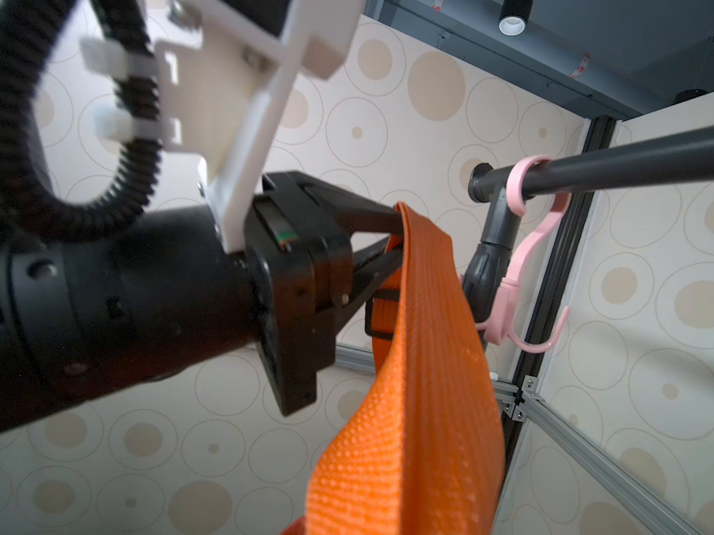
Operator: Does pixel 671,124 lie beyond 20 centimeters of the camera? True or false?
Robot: True.
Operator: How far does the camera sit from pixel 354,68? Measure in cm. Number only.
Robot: 48
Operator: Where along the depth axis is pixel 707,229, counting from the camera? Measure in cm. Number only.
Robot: 36
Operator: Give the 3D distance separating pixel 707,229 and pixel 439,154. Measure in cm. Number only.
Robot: 38
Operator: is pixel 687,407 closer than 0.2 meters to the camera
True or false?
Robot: False.
